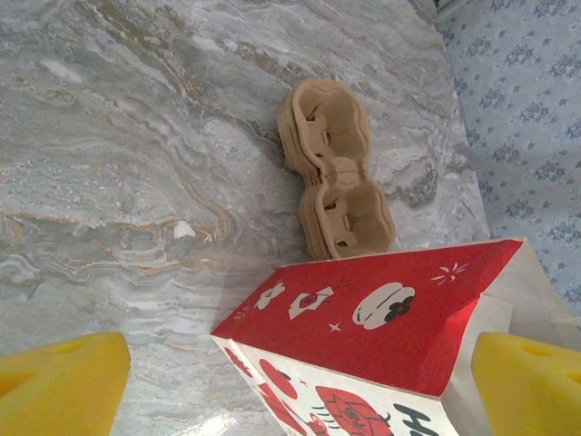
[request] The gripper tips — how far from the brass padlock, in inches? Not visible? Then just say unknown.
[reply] unknown
